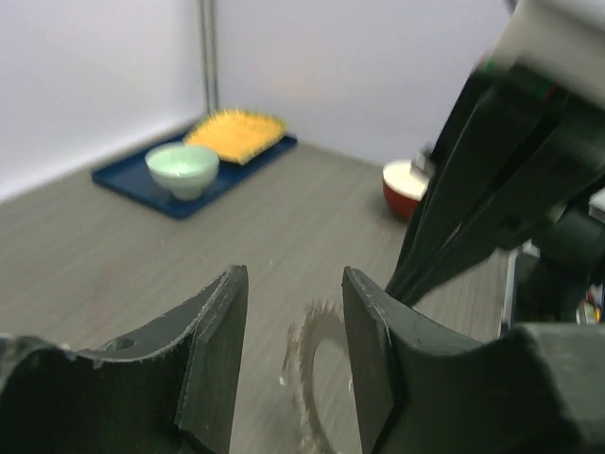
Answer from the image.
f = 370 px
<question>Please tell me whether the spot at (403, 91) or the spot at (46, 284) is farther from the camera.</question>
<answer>The spot at (403, 91).</answer>
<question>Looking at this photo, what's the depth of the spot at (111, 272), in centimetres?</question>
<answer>45.5 cm.</answer>
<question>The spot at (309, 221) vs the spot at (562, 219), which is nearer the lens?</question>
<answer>The spot at (562, 219).</answer>
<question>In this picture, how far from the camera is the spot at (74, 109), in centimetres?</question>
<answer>64.3 cm.</answer>
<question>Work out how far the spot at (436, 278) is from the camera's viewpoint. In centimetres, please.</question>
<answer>17.8 cm.</answer>
